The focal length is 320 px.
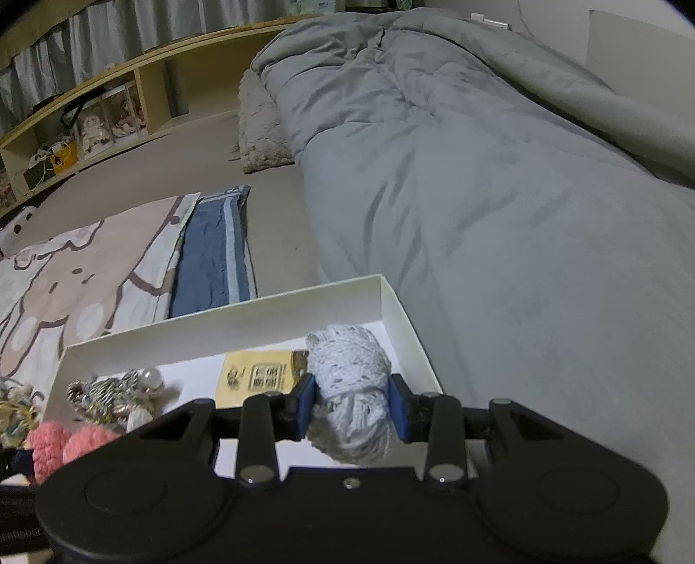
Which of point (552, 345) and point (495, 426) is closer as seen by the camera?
point (495, 426)

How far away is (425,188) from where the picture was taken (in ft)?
0.83

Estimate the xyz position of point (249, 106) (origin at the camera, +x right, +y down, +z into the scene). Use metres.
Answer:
(-0.239, -0.444, 0.609)

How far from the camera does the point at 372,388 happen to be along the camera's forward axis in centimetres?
12.4

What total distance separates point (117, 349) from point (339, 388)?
23.6cm

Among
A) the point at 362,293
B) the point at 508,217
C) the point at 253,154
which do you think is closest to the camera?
the point at 508,217

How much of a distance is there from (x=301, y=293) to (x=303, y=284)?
0.11 m

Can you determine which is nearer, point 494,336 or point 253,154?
point 494,336

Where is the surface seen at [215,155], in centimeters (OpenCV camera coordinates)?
(-34.0, -35.6, 67.9)

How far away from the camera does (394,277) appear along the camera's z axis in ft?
0.85

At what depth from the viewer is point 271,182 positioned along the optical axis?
555 millimetres

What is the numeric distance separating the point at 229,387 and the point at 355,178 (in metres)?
0.24

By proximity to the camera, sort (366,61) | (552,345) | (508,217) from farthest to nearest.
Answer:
1. (366,61)
2. (508,217)
3. (552,345)

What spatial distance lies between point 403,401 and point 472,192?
17.6 cm

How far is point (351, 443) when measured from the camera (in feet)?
0.38

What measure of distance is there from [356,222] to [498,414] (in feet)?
0.82

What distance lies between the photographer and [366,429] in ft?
0.38

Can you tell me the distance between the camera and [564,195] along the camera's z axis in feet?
0.57

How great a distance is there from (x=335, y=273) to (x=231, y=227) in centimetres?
19.1

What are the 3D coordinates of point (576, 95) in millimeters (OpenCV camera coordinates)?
(293, -272, 284)

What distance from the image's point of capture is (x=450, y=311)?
194 mm

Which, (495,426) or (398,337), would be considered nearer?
(495,426)

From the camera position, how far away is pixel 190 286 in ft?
1.08
